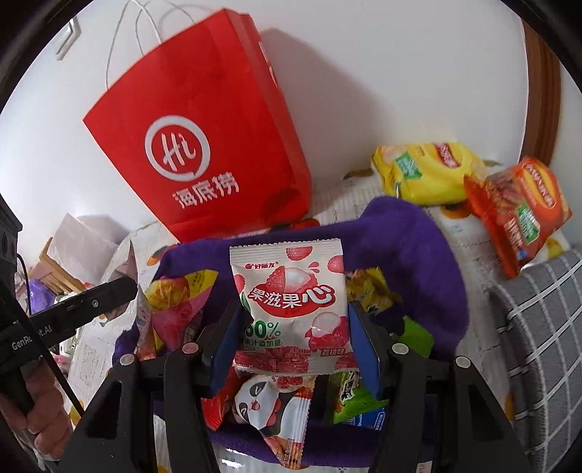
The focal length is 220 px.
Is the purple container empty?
No, it has packets in it.
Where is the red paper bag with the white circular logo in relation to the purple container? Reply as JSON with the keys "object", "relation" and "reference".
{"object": "red paper bag", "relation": "behind", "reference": "purple container"}
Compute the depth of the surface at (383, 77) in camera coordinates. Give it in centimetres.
22.5 centimetres
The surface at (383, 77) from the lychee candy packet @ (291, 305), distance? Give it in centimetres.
31.3 centimetres
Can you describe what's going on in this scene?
A black gripper is reaching in from the bottom of the view, with a clear and red packet printed with Chinese characters between its fingers. Below it is a purple container full of colourful snack packets, with a red paper bag behind it and more packets lying on a patterned cloth. A grey quilted item is at the right, and a white wall is in the background.
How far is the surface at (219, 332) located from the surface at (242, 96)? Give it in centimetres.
19.2 centimetres
